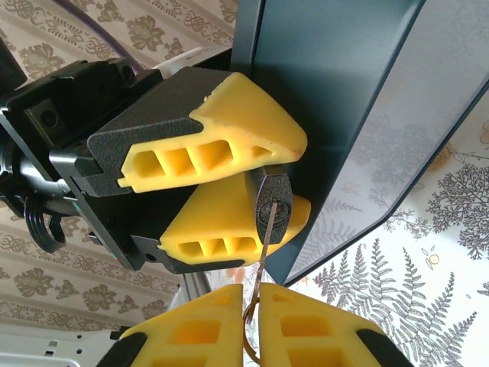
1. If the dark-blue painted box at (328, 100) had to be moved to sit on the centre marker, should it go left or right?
left
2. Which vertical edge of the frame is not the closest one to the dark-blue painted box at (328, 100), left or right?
left
